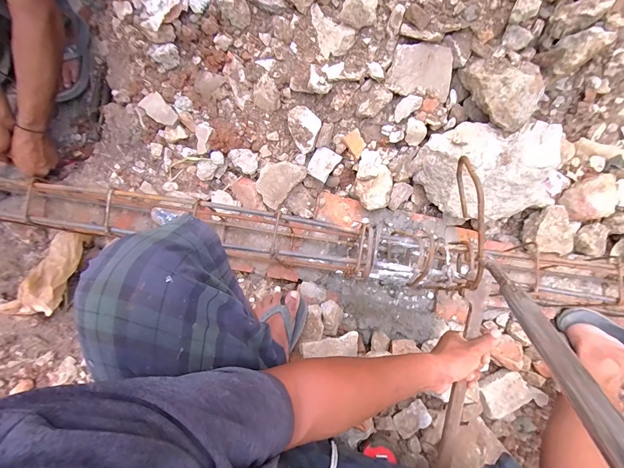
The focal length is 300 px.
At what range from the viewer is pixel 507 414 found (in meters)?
0.637

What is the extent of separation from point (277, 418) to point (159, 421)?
0.417 feet

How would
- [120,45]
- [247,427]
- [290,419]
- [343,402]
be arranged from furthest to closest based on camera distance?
1. [120,45]
2. [343,402]
3. [290,419]
4. [247,427]

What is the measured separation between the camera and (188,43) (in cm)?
65.1

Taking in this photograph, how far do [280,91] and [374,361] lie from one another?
590mm

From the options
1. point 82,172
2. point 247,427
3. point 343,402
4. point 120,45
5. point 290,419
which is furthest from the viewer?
point 82,172

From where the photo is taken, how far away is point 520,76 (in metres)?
0.570

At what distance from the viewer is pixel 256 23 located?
67.1cm

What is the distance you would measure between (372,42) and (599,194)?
608 millimetres

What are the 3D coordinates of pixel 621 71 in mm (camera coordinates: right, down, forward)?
(645, -339, 628)

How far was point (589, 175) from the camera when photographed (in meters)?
0.682

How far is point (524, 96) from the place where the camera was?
574 millimetres

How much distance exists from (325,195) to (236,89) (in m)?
0.321

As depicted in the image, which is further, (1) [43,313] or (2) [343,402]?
(1) [43,313]

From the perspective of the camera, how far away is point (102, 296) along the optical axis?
248mm

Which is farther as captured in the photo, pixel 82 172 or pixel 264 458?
pixel 82 172

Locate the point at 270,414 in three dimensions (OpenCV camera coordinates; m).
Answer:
(-0.038, 0.167, 0.279)

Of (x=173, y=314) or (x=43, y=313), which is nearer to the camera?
(x=173, y=314)

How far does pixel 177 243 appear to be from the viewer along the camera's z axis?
0.962 feet

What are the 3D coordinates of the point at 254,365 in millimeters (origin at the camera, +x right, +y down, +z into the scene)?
(-66, 151, 345)

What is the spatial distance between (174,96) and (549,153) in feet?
2.599

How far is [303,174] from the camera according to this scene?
0.694 m

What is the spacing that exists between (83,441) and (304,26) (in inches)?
29.65
